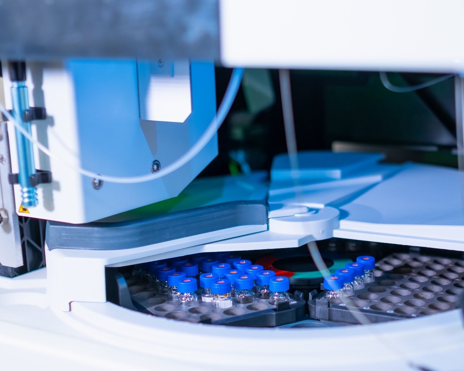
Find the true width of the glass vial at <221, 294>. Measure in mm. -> ~10 mm
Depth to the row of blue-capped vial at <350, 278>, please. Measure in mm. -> ~500 mm
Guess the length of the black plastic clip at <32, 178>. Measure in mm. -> ~24 mm
